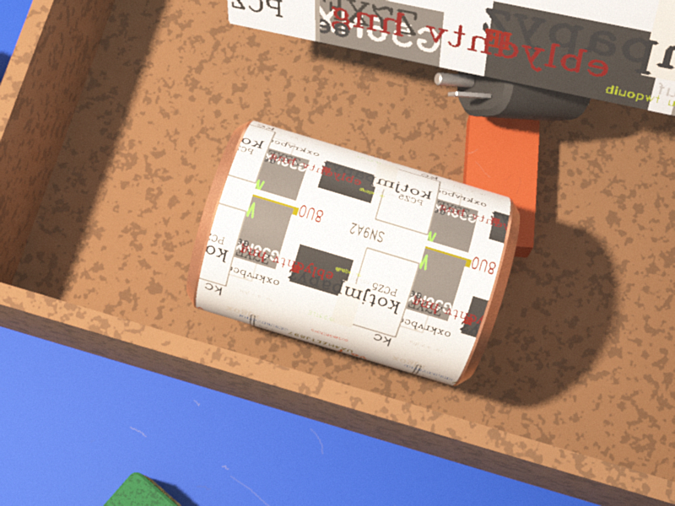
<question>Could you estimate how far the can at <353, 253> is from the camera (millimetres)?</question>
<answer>Roughly 456mm.</answer>
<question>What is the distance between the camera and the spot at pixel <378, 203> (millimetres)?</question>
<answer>Depth: 462mm.</answer>
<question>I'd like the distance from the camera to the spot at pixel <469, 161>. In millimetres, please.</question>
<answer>Roughly 534mm.</answer>
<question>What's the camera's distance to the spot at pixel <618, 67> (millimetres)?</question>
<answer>Its depth is about 463mm.</answer>
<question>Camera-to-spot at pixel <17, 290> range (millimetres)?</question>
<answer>Estimated at 466mm.</answer>
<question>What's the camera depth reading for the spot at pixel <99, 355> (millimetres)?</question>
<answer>Roughly 534mm from the viewpoint.</answer>
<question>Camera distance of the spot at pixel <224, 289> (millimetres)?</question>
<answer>467mm.</answer>
